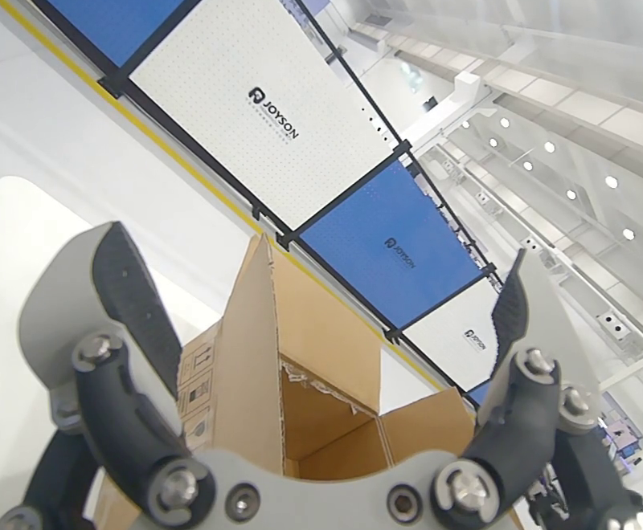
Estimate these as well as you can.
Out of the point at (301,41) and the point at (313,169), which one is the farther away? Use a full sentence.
Comparing the point at (313,169) and the point at (301,41), the more distant object is the point at (313,169).
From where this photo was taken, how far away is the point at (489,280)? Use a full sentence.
Looking through the camera, the point at (489,280) is about 11.1 ft away.
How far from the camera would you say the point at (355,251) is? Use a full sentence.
The camera is separated from the point at (355,251) by 9.9 ft.
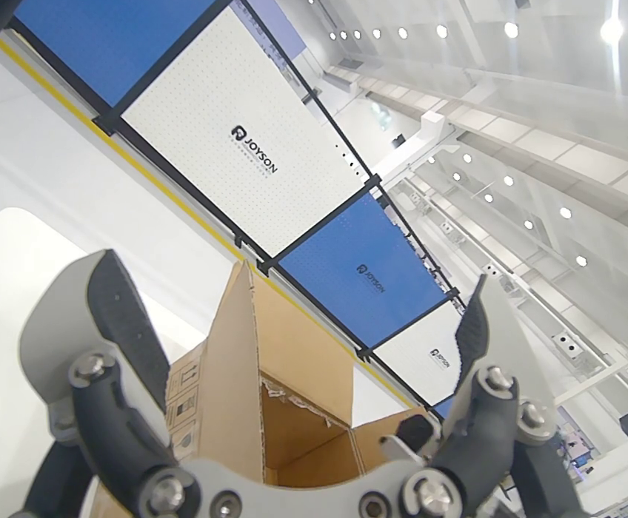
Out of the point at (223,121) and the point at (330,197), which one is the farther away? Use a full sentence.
Comparing the point at (330,197) and the point at (223,121), the more distant object is the point at (330,197).
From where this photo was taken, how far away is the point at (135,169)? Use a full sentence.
Looking through the camera, the point at (135,169) is about 7.1 ft away.
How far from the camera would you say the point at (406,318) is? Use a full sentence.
The camera is separated from the point at (406,318) by 11.2 ft.
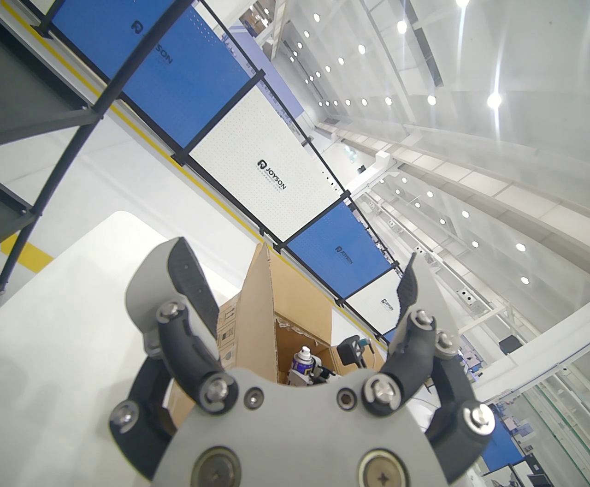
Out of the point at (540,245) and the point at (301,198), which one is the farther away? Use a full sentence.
Comparing the point at (301,198) and the point at (540,245), the more distant object is the point at (540,245).
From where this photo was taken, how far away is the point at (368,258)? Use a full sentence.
Looking through the camera, the point at (368,258) is about 10.4 ft away.
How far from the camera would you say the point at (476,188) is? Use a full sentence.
The camera is separated from the point at (476,188) by 16.8 ft.
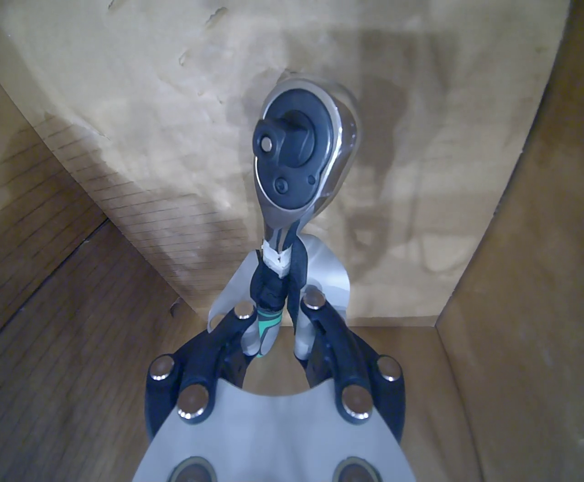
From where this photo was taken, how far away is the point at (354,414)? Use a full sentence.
Looking through the camera, the point at (354,414) is about 0.2 ft away.
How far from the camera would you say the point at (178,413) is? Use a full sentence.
The camera is separated from the point at (178,413) by 0.2 ft.
